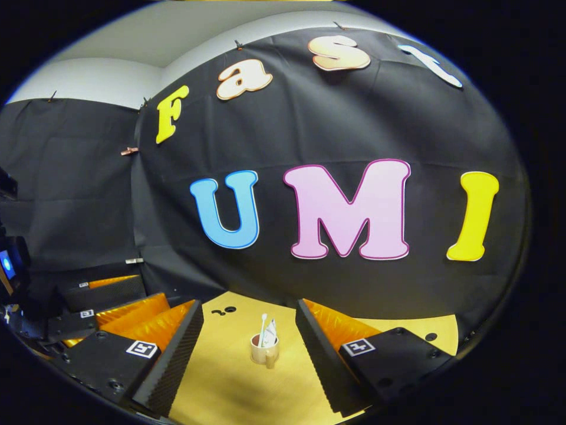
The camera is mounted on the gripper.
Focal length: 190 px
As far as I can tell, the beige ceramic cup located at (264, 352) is 374 millimetres from the camera.
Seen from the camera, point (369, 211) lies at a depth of 476 millimetres.
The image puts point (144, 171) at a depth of 818 millimetres.
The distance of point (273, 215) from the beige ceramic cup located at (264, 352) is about 470 millimetres.
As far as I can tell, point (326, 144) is 485 millimetres from the camera.
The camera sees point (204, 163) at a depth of 652 millimetres.
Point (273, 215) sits 600 millimetres from the camera.
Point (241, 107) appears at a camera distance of 558 millimetres.
